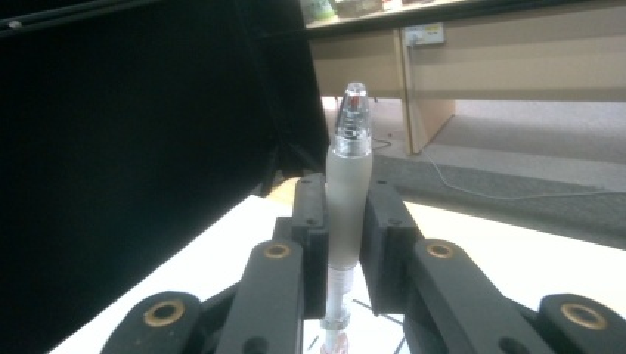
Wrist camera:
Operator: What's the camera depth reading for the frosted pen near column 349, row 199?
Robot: 3.4 inches
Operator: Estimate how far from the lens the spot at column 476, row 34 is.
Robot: 52.2 inches
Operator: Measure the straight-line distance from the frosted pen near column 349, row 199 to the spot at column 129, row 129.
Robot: 46.5 inches
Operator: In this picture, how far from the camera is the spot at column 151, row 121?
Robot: 44.1 inches
